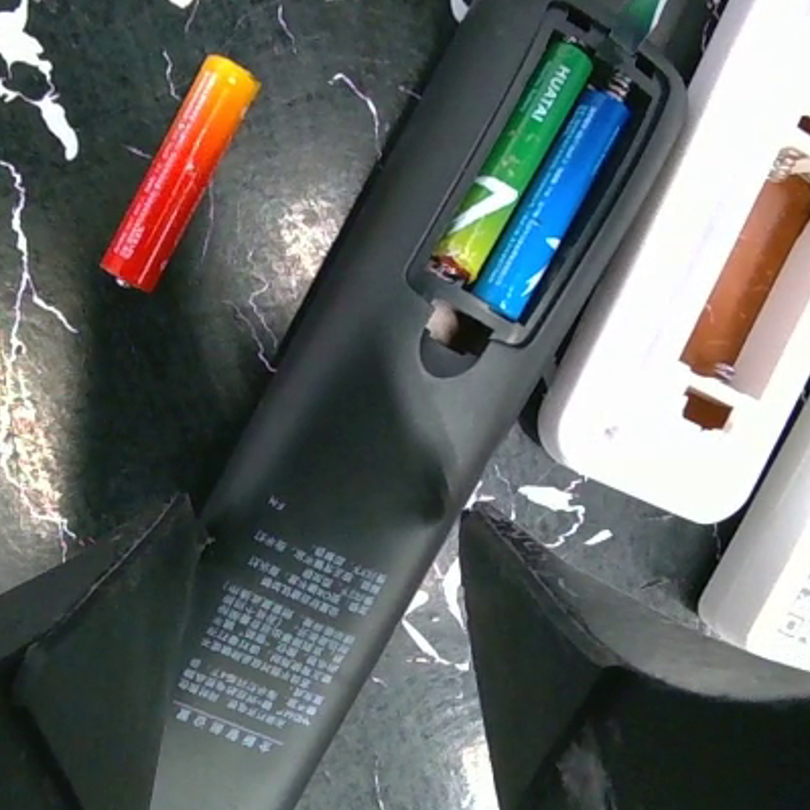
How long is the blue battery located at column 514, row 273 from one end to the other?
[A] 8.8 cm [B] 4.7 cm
B

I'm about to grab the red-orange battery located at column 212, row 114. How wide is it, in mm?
10 mm

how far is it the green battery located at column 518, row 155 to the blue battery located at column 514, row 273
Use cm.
2.0 cm

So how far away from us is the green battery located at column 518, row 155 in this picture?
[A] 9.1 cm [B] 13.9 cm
B

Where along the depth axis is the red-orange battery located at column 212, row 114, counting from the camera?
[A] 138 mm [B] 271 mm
A

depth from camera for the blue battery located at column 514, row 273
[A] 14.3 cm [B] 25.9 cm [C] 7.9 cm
A

